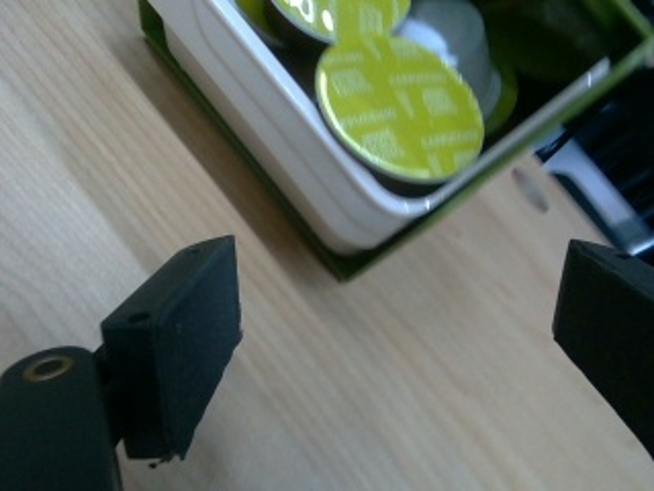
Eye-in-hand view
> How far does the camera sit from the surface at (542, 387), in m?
0.232
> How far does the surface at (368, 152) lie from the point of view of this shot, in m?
0.117
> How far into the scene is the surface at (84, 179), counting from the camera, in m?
0.143
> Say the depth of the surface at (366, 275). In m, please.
0.197
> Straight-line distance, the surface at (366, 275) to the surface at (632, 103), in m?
0.957
